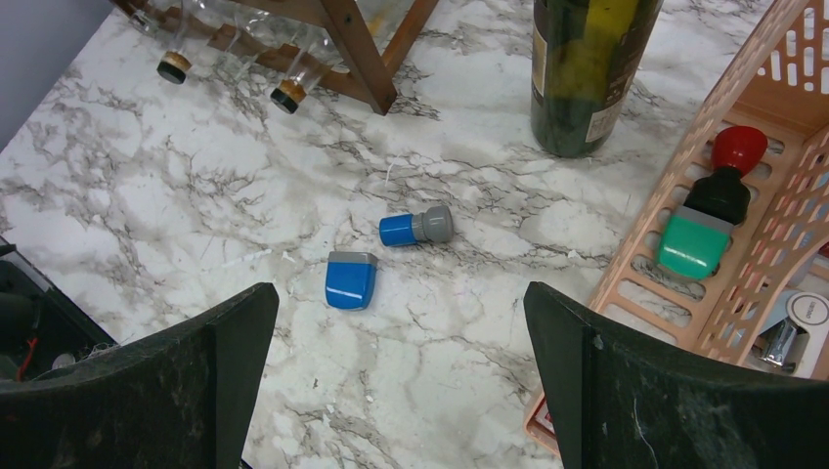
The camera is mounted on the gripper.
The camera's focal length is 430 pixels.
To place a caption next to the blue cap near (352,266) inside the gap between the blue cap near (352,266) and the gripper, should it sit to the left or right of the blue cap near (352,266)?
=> Right
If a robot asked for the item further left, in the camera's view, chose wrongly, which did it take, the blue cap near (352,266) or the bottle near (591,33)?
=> The bottle
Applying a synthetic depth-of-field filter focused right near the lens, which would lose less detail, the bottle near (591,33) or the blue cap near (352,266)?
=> The bottle
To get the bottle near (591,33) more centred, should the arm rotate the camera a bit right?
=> Yes
